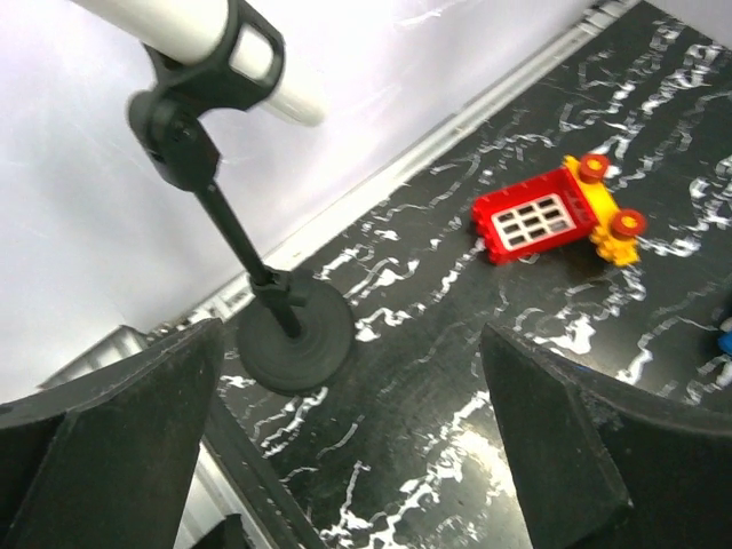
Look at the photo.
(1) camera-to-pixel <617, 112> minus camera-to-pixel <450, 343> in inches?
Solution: 3.4 in, approximately.
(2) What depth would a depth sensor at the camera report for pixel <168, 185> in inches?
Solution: The depth is 13.9 in.
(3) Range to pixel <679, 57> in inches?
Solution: It's roughly 21.0 in from the lens.
